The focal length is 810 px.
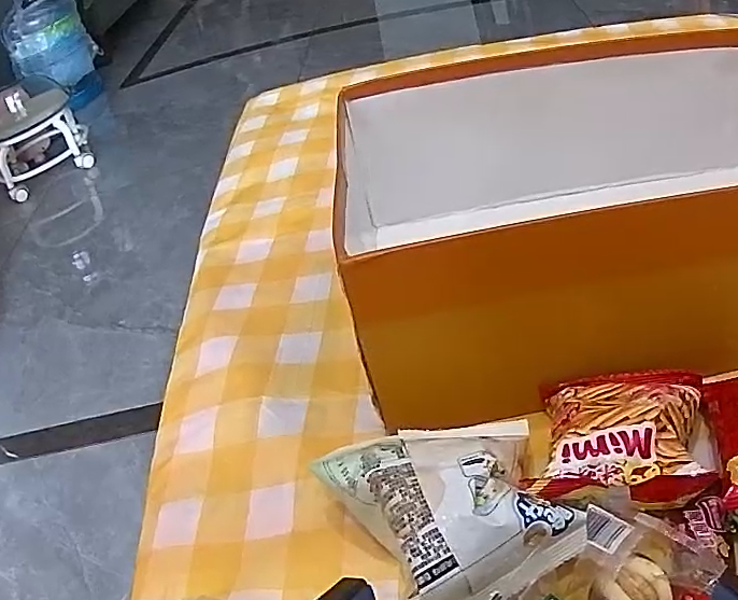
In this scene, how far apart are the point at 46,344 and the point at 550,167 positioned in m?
1.08

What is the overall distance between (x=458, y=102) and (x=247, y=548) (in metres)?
0.31

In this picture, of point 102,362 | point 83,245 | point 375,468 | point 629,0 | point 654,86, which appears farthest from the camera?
point 629,0

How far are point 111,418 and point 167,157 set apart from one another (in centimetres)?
90.4

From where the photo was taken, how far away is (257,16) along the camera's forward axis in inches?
108.15

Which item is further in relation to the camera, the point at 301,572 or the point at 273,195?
the point at 273,195

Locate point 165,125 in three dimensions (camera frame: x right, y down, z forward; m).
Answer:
(-0.550, -0.463, 2.055)

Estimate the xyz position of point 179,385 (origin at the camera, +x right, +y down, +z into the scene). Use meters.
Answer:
(-0.121, 0.050, 0.496)

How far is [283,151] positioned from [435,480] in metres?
0.48

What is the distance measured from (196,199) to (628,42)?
1257 mm

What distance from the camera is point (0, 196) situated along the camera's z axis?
6.579 feet

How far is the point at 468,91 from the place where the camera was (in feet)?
1.69

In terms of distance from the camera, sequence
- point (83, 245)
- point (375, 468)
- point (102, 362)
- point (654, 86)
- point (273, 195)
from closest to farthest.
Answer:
point (375, 468)
point (654, 86)
point (273, 195)
point (102, 362)
point (83, 245)

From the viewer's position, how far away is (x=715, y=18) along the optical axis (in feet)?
2.66

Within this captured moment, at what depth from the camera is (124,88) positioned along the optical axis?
8.004 ft

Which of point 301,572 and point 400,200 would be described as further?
point 400,200

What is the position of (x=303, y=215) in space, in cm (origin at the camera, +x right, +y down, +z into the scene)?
(-5.2, -6.5, 62.4)

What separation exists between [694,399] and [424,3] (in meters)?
2.33

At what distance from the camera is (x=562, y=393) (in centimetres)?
38.2

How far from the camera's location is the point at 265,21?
8.771ft

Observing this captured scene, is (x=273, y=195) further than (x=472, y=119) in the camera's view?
Yes

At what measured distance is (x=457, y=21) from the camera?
7.396ft

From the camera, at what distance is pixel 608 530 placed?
0.29 meters
